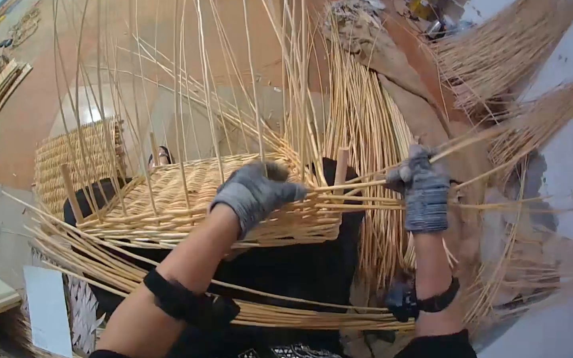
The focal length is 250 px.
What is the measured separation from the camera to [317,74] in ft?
3.593

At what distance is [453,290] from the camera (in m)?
0.264

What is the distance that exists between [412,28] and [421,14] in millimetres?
301

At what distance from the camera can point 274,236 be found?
14.01 inches

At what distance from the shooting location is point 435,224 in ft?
0.849

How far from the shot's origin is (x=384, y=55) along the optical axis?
1130 millimetres

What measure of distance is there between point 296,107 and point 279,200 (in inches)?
31.38

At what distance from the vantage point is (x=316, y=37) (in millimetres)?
1192

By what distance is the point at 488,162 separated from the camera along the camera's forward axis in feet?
3.682

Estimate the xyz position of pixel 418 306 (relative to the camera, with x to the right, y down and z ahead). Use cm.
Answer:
(18.9, 18.2, 27.6)

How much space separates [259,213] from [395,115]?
983mm

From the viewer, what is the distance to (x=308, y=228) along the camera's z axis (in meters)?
0.357

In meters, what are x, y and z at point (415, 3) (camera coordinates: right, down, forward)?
(1.162, -1.503, 1.493)

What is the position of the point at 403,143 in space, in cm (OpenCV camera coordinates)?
(51.6, -15.0, 98.0)

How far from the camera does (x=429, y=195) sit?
259 millimetres
